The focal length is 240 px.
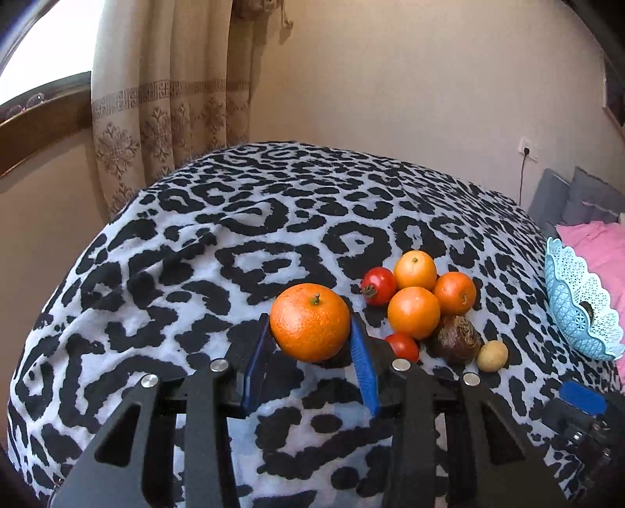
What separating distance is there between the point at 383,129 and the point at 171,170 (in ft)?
3.055

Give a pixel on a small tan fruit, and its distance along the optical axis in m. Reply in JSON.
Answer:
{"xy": [492, 356], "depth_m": 0.129}

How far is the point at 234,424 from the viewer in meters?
0.104

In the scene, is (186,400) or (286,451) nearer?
(186,400)

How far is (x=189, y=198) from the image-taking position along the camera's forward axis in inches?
9.81

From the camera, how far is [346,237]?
9.40 inches

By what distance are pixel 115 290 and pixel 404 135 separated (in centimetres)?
120.2

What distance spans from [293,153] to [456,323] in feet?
1.266

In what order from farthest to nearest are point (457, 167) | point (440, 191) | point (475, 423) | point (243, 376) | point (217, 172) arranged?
1. point (457, 167)
2. point (440, 191)
3. point (217, 172)
4. point (243, 376)
5. point (475, 423)

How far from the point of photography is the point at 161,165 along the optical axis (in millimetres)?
500

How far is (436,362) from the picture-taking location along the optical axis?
0.477 feet

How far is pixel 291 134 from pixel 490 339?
1183mm

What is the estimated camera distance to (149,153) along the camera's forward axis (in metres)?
0.470

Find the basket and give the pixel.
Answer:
[574,297]

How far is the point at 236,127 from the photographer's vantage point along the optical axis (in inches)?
40.72

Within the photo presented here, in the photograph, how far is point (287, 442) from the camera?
3.93 inches

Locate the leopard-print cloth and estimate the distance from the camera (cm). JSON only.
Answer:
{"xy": [234, 242], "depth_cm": 21.3}

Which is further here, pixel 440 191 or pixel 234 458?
pixel 440 191

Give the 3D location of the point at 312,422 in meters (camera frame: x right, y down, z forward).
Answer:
(0.002, 0.091, 0.111)

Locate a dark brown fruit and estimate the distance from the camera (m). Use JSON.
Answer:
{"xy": [457, 340], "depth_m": 0.140}

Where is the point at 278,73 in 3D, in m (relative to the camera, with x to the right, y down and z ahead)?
(-0.152, -0.891, 0.908)

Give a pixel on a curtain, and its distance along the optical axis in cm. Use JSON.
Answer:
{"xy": [156, 117], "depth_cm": 42.6}
